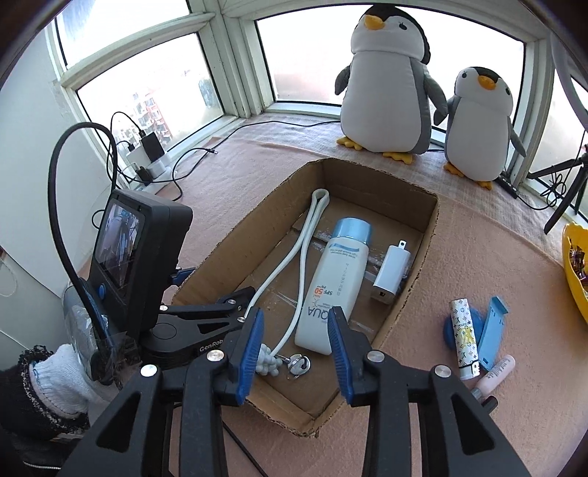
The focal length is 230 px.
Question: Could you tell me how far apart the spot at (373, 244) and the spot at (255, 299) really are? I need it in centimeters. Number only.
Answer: 14.7

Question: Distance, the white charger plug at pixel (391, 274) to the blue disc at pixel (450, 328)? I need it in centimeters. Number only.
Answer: 8.7

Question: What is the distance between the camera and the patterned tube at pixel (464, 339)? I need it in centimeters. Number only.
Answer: 15.8

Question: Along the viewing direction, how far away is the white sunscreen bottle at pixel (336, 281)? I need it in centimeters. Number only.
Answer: 20.5

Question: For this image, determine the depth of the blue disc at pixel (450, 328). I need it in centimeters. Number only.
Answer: 17.7

